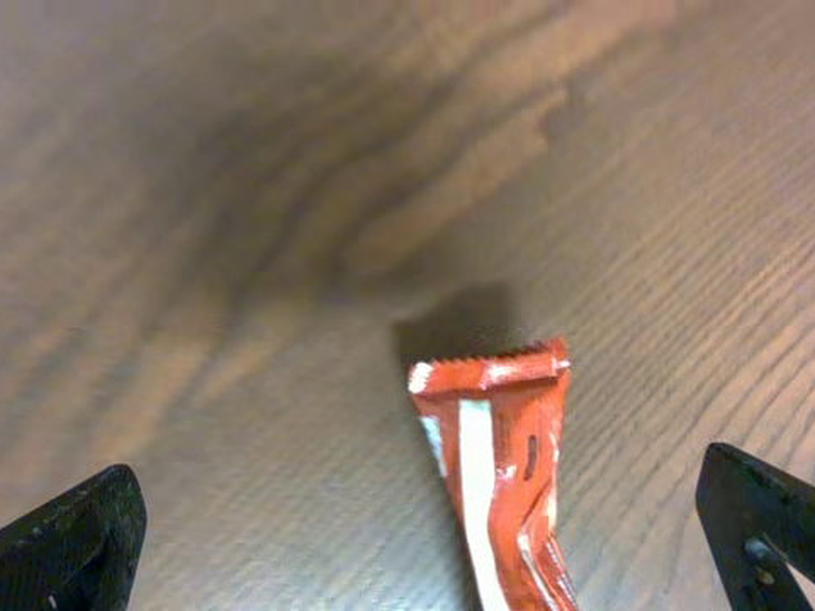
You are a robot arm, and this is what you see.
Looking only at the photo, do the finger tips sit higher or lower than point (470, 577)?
higher

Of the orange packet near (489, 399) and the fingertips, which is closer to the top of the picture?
the orange packet near (489, 399)

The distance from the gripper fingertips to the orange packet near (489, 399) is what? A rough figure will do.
8 cm

